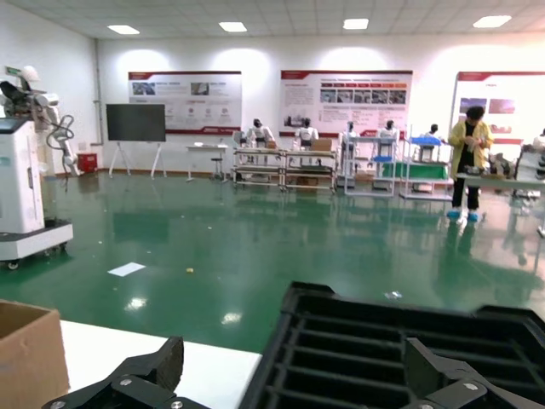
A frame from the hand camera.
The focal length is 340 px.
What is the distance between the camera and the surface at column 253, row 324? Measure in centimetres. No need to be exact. 209
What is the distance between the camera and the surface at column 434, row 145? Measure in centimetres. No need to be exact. 596
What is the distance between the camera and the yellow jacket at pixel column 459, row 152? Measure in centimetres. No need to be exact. 456
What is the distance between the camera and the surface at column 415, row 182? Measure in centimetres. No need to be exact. 607
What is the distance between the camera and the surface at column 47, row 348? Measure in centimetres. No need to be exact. 41
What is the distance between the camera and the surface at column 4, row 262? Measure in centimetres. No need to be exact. 269
